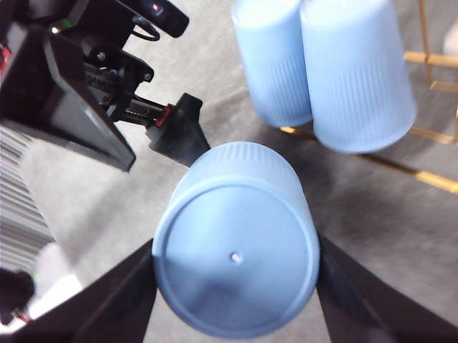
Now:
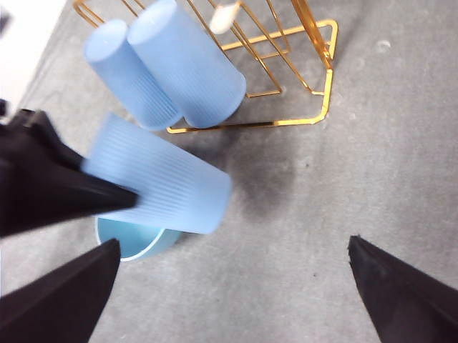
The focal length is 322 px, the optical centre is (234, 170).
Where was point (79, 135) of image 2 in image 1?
[179, 88]
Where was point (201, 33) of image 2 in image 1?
[398, 34]
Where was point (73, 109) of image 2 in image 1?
[182, 58]
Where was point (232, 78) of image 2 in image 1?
[406, 104]
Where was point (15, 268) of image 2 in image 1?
[75, 198]
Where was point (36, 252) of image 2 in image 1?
[99, 192]
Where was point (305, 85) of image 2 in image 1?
out of view
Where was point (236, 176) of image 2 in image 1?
[350, 221]
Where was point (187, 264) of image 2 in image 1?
hidden
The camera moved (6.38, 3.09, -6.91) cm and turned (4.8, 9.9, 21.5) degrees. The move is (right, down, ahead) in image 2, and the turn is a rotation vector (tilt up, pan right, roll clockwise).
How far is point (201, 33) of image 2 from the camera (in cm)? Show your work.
Same point in image 1: (398, 34)
Lens distortion: small
Corrected for the turn = (398, 34) rotated by (-4.8, -9.9, -21.5) degrees = (280, 35)
Shift in x = 280 - 201 = 79 px
Pixels from centre = 280 - 234 = 46 px
Depth = (focal length · move right - pixels from centre · move ahead) / shift = (322 · 6.38 - 46 · (-6.91)) / 79 = (2054.36 - (-317.86)) / 79 = 2372.22 / 79 = 30.0 cm
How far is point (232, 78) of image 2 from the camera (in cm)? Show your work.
Same point in image 1: (406, 104)
Lens distortion: small
Corrected for the turn = (406, 104) rotated by (-4.8, -9.9, -21.5) degrees = (311, 91)
Shift in x = 311 - 232 = 79 px
Pixels from centre = 311 - 234 = 77 px
Depth = (focal length · move right - pixels from centre · move ahead) / shift = (322 · 6.38 - 77 · (-6.91)) / 79 = (2054.36 - (-532.07)) / 79 = 2586.43 / 79 = 32.7 cm
